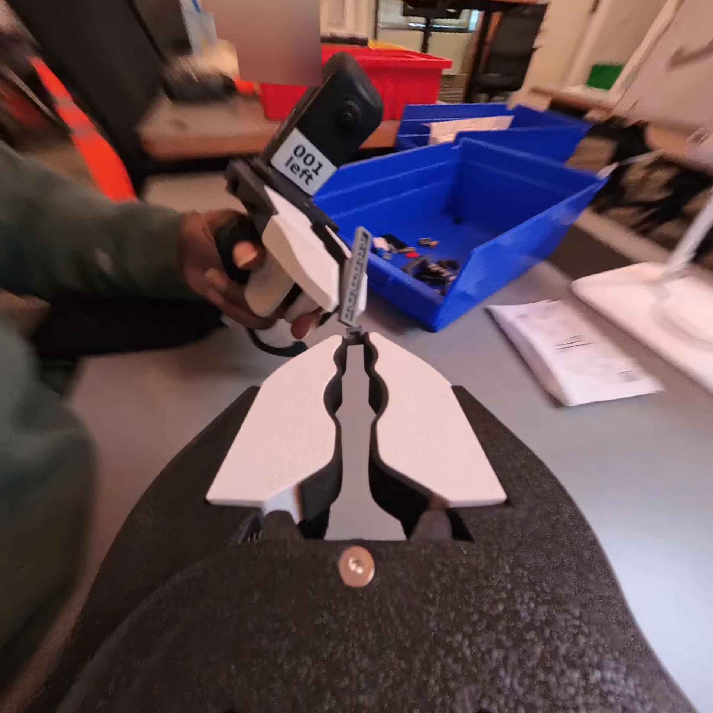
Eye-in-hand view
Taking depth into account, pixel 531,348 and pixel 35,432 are 39.5cm apart.
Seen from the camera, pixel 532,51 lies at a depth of 309.4cm.
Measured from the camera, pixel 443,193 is 48.9cm away.
